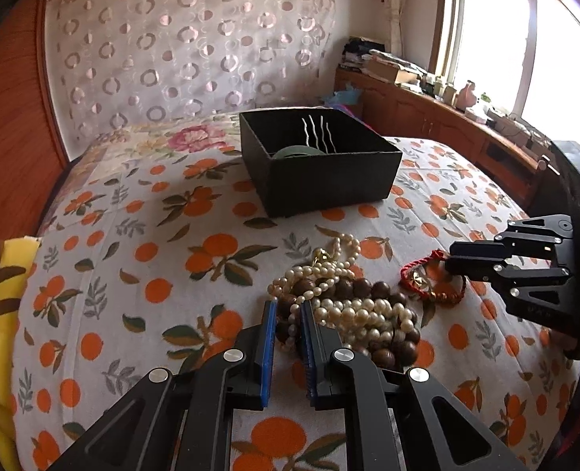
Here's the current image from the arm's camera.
(1) If I drew a straight line from the orange-print cloth at pixel column 130, row 279 to the black box at pixel column 328, row 184, how long would it be?
1: 9.5 cm
2: 5.1 cm
3: 17.5 cm
4: 32.5 cm
Solution: 3
(2) Of the two, the black box at pixel column 328, row 184 and the orange-print cloth at pixel column 130, row 279, which one is farther back?
1: the orange-print cloth
2: the black box
Solution: 2
(3) Less than 10 cm between the lens and the spot at column 294, row 316?
1: No
2: Yes
Solution: 1
(4) Guess how far the spot at column 471, row 97 is from the lens.
1: 73.1 cm
2: 104.4 cm
3: 149.2 cm
Solution: 2
(5) Estimate the camera's range to the spot at column 164, row 227.
1: 36.6 cm
2: 10.2 cm
3: 69.4 cm
4: 19.3 cm
Solution: 4
(6) does the camera sit more than 3 cm from the spot at column 136, row 415
1: No
2: Yes
Solution: 2
